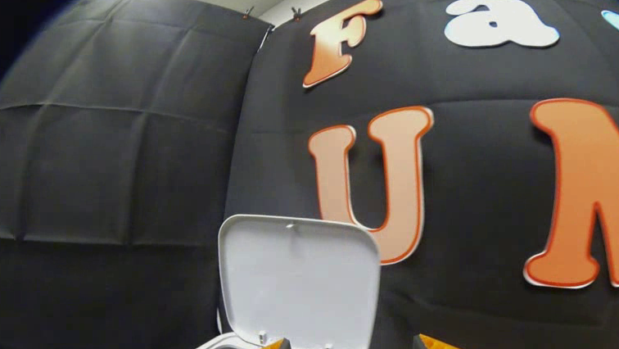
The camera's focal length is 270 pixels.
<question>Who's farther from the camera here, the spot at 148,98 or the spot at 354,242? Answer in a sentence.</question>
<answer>Comparing how far the spot at 148,98 and the spot at 354,242 are from the camera, the farther is the spot at 148,98.</answer>
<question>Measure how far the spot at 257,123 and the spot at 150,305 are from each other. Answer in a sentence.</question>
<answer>The Euclidean distance from the spot at 257,123 to the spot at 150,305 measures 80.7 centimetres.</answer>
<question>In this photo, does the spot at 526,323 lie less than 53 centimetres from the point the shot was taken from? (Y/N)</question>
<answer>Y</answer>
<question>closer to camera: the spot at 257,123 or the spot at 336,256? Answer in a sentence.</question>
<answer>In the comparison between the spot at 257,123 and the spot at 336,256, the closer to the camera is the spot at 336,256.</answer>
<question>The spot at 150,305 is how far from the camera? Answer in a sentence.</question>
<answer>Along the camera's viewing axis, the spot at 150,305 is 71.8 centimetres out.</answer>
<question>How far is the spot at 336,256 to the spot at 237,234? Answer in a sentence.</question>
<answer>A string stretched from the spot at 336,256 to the spot at 237,234 would measure 11.6 centimetres.</answer>
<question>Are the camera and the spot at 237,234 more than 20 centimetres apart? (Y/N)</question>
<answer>Y</answer>
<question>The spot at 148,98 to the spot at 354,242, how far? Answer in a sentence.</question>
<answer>The distance from the spot at 148,98 to the spot at 354,242 is 84.8 centimetres.</answer>
